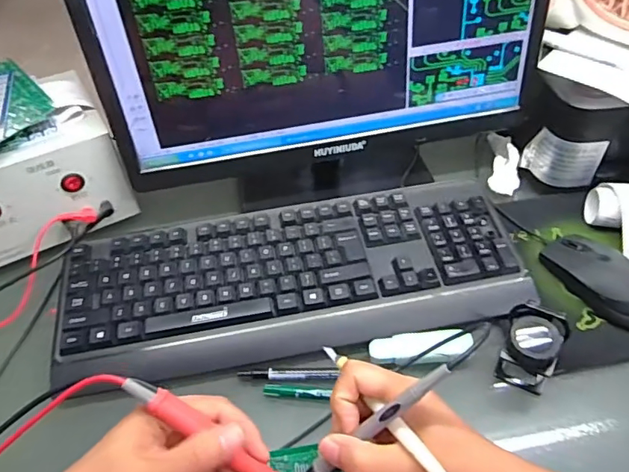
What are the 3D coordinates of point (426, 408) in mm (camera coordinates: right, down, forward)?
(69, 106, 313)

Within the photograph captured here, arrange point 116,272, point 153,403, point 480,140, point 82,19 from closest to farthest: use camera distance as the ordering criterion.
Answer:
point 153,403, point 82,19, point 116,272, point 480,140

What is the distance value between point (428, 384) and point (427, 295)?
0.174m

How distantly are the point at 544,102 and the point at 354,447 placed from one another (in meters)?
0.422

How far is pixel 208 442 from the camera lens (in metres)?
0.288

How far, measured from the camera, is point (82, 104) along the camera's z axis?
51.8cm

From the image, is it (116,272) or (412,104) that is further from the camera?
(412,104)

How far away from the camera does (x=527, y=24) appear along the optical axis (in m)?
0.502

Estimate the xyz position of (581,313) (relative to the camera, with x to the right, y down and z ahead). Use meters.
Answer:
(0.248, 0.072, 0.470)

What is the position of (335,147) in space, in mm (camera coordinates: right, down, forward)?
(23, -94, 538)

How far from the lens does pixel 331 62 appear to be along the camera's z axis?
48.6 cm

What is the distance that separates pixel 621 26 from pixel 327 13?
31.7cm

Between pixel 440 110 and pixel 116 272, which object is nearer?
pixel 116 272

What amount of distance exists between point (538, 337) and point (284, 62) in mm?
329

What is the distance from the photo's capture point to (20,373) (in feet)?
1.503

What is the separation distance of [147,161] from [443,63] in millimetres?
314

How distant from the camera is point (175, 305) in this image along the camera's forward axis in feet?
1.505

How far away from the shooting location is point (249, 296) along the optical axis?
46.1 cm

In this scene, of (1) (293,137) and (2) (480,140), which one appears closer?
(1) (293,137)

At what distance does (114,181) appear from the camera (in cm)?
53.7

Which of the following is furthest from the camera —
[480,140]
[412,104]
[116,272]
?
[480,140]

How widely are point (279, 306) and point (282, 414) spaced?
0.301 ft

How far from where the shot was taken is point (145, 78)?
0.466 metres
